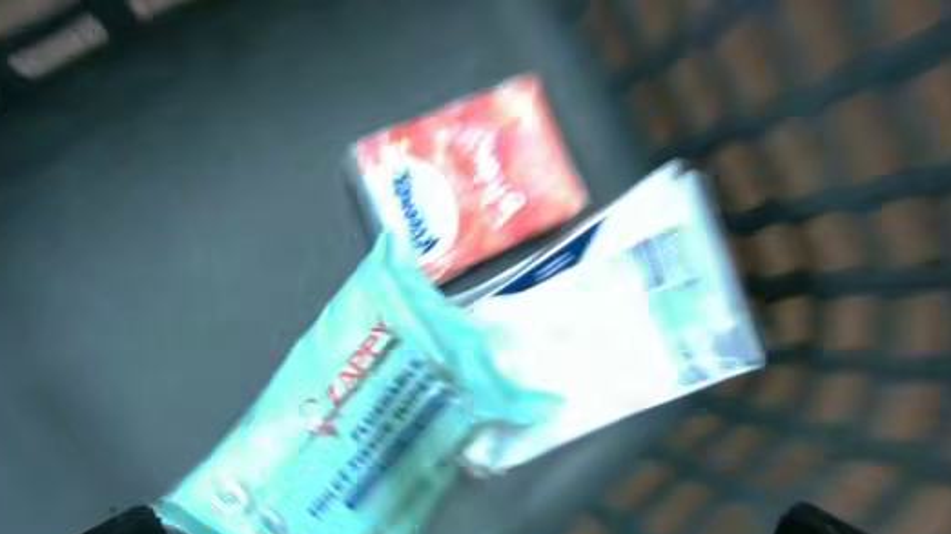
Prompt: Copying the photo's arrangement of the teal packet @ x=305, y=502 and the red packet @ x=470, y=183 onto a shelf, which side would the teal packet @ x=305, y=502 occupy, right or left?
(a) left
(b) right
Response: (a)

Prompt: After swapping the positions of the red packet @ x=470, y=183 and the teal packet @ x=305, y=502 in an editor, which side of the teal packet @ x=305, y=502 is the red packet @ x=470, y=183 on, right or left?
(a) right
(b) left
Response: (b)

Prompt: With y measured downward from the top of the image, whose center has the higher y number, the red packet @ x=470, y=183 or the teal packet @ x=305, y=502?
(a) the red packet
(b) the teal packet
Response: (b)

